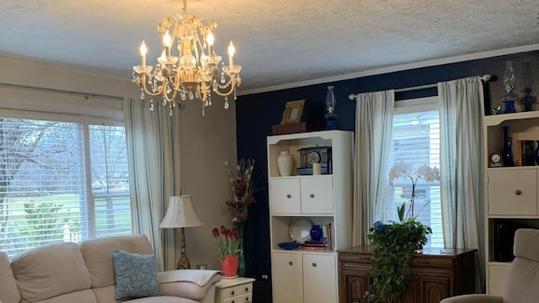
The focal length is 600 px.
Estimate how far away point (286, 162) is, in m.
6.164
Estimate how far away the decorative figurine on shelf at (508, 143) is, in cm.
479.7
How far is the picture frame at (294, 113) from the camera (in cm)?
615.2
